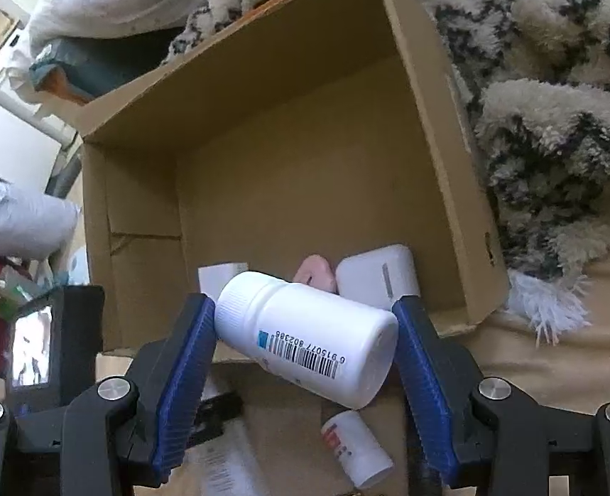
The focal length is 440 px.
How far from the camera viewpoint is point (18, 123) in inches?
89.87

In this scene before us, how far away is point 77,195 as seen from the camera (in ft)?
6.877

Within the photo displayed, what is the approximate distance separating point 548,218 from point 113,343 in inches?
12.72

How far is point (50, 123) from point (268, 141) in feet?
9.102

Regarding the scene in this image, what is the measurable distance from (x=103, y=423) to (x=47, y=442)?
14 millimetres

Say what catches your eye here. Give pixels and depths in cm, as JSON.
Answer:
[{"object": "black stick", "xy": [423, 478], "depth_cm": 21.8}, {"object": "small white tube", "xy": [357, 446], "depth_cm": 23.9}, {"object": "white bottle", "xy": [309, 340], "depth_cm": 10.7}]

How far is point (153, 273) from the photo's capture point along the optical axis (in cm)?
37.2

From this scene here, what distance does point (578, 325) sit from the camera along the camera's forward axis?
0.656 ft

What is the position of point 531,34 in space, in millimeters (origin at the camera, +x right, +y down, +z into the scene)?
(139, -126, 216)

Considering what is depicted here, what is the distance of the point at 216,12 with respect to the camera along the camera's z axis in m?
0.424

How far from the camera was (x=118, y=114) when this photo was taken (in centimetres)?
30.0

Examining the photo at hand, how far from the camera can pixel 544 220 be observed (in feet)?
0.732

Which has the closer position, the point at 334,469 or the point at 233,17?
the point at 334,469

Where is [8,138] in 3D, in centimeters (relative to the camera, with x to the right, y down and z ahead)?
(-185.8, -62.1, 220.8)

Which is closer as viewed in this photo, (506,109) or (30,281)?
(506,109)

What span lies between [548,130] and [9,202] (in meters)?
2.031

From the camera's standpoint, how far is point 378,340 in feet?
0.340

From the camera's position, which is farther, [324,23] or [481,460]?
[324,23]
